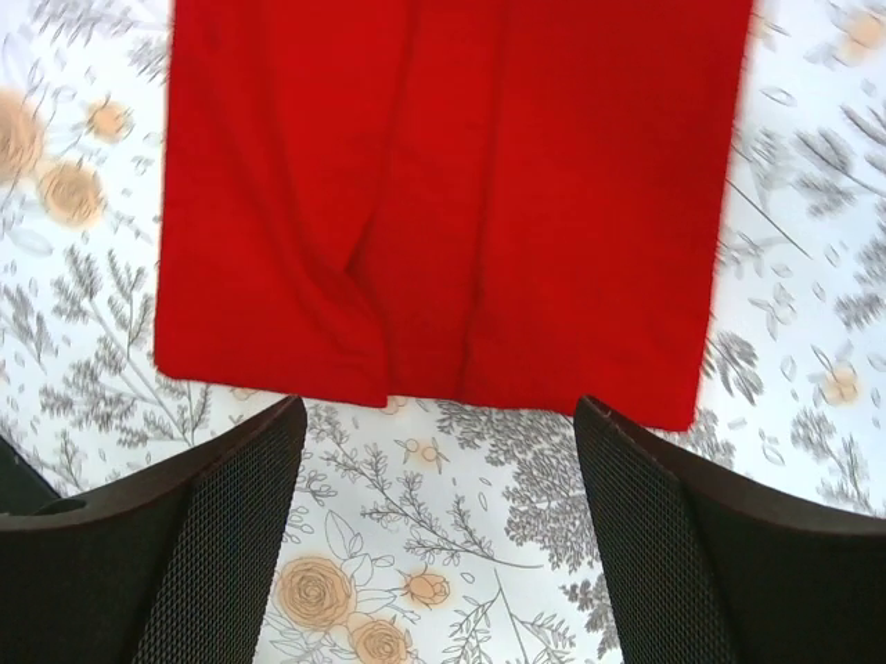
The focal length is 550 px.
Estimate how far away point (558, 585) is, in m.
0.253
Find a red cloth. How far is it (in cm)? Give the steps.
Location: (445, 199)
Edges: (167, 173), (719, 215)
Span in pixels = √((719 - 167)² + (215 - 173)²) = 554 px
Actual span ≈ 23.7 cm
Depth = focal length × actual span / span in pixels = 550 × 23.7 / 554 = 23.5 cm
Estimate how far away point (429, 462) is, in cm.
25.0
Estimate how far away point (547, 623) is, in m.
0.256
